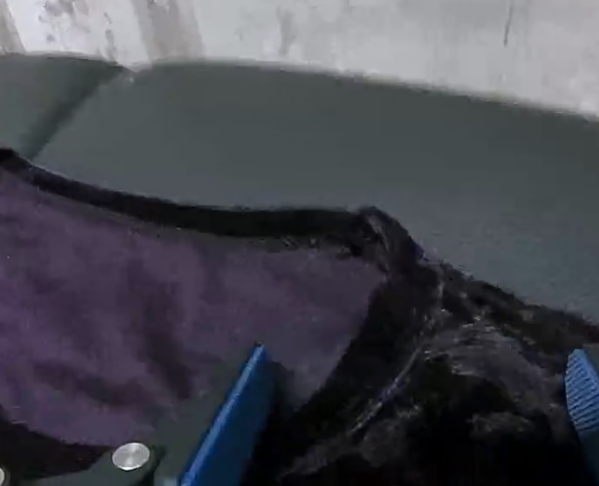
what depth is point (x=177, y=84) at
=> The depth is 24.4cm.
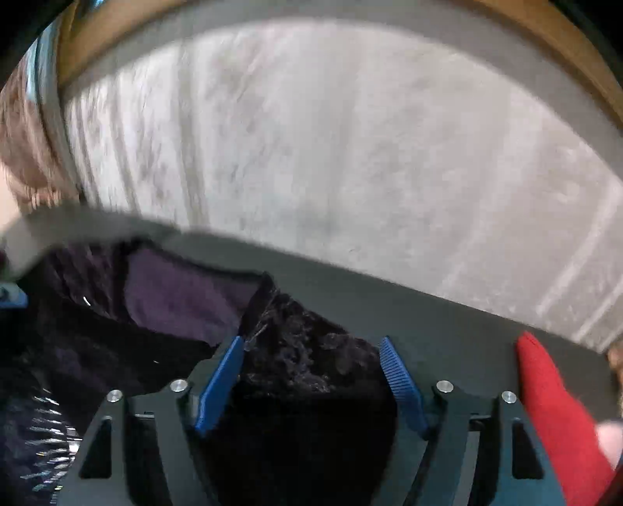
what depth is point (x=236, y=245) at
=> The depth is 31.3cm.
